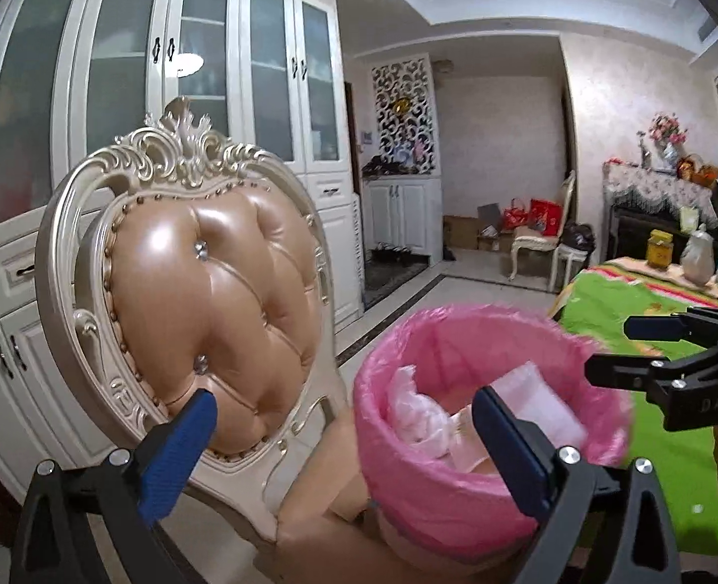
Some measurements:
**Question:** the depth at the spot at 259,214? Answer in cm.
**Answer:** The camera is 45.1 centimeters from the spot at 259,214.

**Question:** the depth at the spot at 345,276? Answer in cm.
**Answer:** The camera is 197.8 centimeters from the spot at 345,276.

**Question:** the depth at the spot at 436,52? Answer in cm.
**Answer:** The camera is 260.4 centimeters from the spot at 436,52.

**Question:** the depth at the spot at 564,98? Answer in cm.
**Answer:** The camera is 258.6 centimeters from the spot at 564,98.

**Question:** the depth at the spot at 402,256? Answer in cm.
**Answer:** The camera is 345.6 centimeters from the spot at 402,256.

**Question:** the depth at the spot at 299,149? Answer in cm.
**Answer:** The camera is 147.7 centimeters from the spot at 299,149.

